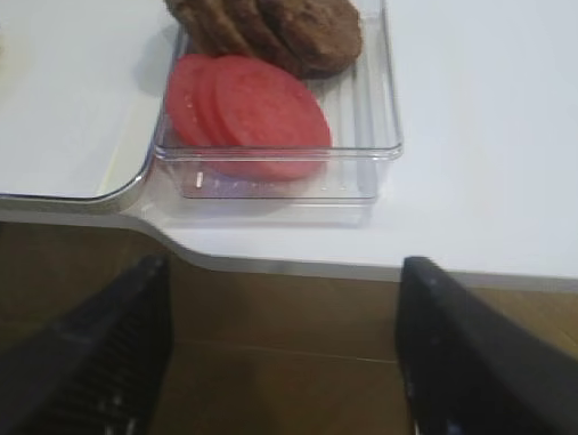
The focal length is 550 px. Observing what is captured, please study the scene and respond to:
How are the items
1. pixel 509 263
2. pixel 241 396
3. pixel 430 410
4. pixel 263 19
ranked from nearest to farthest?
1. pixel 430 410
2. pixel 509 263
3. pixel 263 19
4. pixel 241 396

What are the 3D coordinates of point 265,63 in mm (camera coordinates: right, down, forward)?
(-15, -96, 341)

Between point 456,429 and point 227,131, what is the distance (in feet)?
0.74

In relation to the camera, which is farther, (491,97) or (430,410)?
(491,97)

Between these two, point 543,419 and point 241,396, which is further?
point 241,396

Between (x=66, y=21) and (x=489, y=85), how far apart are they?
322 mm

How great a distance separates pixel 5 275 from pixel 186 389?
55.2 centimetres

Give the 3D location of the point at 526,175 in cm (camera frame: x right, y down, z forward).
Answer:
(14.5, -2.6, 34.2)

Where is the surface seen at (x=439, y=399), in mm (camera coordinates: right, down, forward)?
(27, 32, 102)

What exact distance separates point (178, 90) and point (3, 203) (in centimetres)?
11.7

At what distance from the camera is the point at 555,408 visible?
0.210 feet

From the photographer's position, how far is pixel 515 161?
0.35 metres

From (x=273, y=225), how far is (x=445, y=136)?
13.0 cm

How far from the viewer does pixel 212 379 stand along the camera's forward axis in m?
1.21

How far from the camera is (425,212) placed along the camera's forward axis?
328 millimetres

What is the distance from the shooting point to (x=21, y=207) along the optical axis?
314 mm

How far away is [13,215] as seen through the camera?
319 mm

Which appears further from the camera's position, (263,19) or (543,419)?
(263,19)

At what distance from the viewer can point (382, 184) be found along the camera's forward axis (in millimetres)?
340

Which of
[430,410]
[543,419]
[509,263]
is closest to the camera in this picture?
[543,419]

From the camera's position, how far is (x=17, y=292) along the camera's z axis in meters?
1.35

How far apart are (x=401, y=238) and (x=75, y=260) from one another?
4.033 feet

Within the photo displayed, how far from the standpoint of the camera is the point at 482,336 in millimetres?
85
